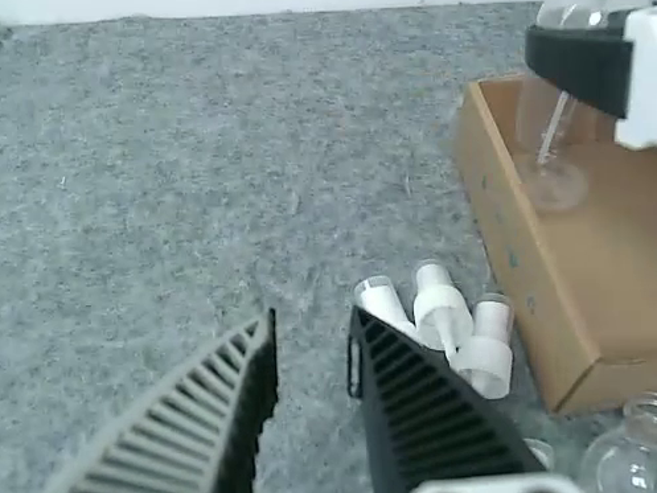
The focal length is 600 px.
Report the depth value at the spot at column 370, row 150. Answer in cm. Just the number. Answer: 32.5
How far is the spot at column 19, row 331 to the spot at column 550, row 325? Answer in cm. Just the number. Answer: 22.5
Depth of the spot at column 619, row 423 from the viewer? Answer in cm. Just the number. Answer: 23.2
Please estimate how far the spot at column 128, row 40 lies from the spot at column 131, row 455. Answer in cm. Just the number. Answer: 37.1
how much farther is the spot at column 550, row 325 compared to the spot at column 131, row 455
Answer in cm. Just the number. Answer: 14.0
